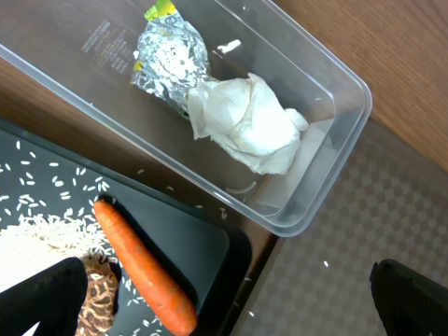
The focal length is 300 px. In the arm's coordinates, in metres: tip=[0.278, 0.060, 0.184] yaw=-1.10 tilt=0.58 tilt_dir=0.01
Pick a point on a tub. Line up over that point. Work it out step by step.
Tub: at (323, 140)
Spot straight below the gripper: (171, 214)
Error right in the picture ≈ 0.118 m
Error up in the picture ≈ 0.066 m
Picture right, in the arm's axes = (cos(yaw), sin(yaw)) = (cos(-1.10), sin(-1.10)) = (0.454, -0.891)
Picture up, in the arm's axes = (-sin(yaw), cos(yaw)) = (0.891, 0.454)
Move = error right * picture right + error up * picture up = 0.118 * (0.454, -0.891) + 0.066 * (0.891, 0.454) = (0.112, -0.075) m
New position = tip + move = (0.278, 0.060) + (0.112, -0.075) = (0.390, -0.015) m
Length of the move = sqrt(0.112^2 + (-0.075)^2) = 0.135 m
Already lined up (within 0.02 m)? 0.135 >= 0.02, so no
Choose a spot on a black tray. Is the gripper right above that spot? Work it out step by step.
Black tray: at (197, 228)
Spot straight below the gripper: (171, 214)
Error right in the picture ≈ 0.024 m
Error up in the picture ≈ -0.014 m
Picture right, in the arm's axes = (cos(yaw), sin(yaw)) = (cos(-1.10), sin(-1.10)) = (0.454, -0.891)
Picture up, in the arm's axes = (-sin(yaw), cos(yaw)) = (0.891, 0.454)
Move = error right * picture right + error up * picture up = 0.024 * (0.454, -0.891) + (-0.014) * (0.891, 0.454) = (-0.002, -0.028) m
New position = tip + move = (0.278, 0.060) + (-0.002, -0.028) = (0.276, 0.032) m
Length of the move = sqrt((-0.002)^2 + (-0.028)^2) = 0.028 m
Lined up (within 0.02 m)? 0.028 >= 0.02, so no
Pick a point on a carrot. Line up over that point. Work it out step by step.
Carrot: at (141, 271)
Spot straight below the gripper: (171, 214)
Error right in the picture ≈ -0.025 m
Error up in the picture ≈ -0.045 m
Picture right, in the arm's axes = (cos(yaw), sin(yaw)) = (cos(-1.10), sin(-1.10)) = (0.454, -0.891)
Picture up, in the arm's axes = (-sin(yaw), cos(yaw)) = (0.891, 0.454)
Move = error right * picture right + error up * picture up = -0.025 * (0.454, -0.891) + (-0.045) * (0.891, 0.454) = (-0.051, 0.002) m
New position = tip + move = (0.278, 0.060) + (-0.051, 0.002) = (0.227, 0.062) m
Length of the move = sqrt((-0.051)^2 + 0.002^2) = 0.051 m
Already lined up (within 0.02 m)? 0.051 >= 0.02, so no
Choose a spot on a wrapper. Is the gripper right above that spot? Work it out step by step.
Wrapper: at (168, 56)
Spot straight below the gripper: (171, 214)
Error right in the picture ≈ -0.009 m
Error up in the picture ≈ 0.132 m
Picture right, in the arm's axes = (cos(yaw), sin(yaw)) = (cos(-1.10), sin(-1.10)) = (0.454, -0.891)
Picture up, in the arm's axes = (-sin(yaw), cos(yaw)) = (0.891, 0.454)
Move = error right * picture right + error up * picture up = -0.009 * (0.454, -0.891) + 0.132 * (0.891, 0.454) = (0.114, 0.068) m
New position = tip + move = (0.278, 0.060) + (0.114, 0.068) = (0.392, 0.128) m
Length of the move = sqrt(0.114^2 + 0.068^2) = 0.133 m
Lined up (within 0.02 m)? 0.133 >= 0.02, so no
